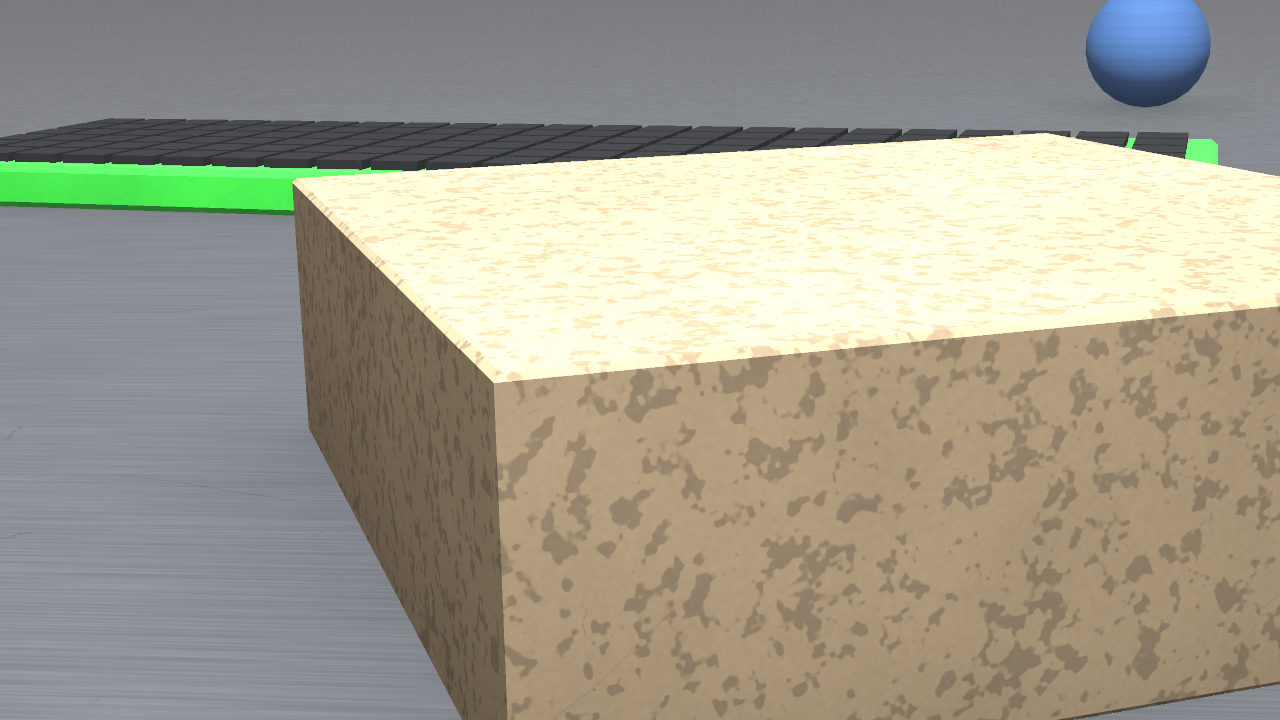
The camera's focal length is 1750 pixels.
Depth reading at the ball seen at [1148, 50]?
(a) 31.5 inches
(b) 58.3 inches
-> (a) 31.5 inches
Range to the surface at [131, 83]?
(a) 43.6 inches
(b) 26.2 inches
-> (a) 43.6 inches
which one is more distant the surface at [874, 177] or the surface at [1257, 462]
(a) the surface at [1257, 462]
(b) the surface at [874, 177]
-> (b) the surface at [874, 177]
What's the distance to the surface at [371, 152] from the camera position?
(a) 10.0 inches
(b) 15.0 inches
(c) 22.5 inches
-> (c) 22.5 inches
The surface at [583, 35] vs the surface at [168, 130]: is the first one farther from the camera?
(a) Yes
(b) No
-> (a) Yes
